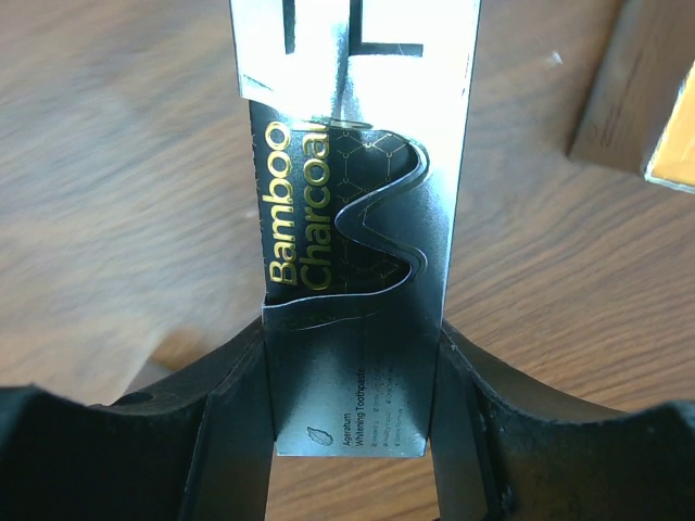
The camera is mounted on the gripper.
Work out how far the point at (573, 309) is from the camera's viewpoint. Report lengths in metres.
0.197 meters
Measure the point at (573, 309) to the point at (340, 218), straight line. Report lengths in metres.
0.149 meters
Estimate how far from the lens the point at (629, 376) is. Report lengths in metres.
0.213 meters
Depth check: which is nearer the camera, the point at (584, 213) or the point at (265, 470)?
the point at (265, 470)
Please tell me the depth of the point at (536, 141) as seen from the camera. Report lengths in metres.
0.166 meters
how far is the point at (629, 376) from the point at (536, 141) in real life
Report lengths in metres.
0.133 meters
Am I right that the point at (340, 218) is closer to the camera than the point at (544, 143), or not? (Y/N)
Y
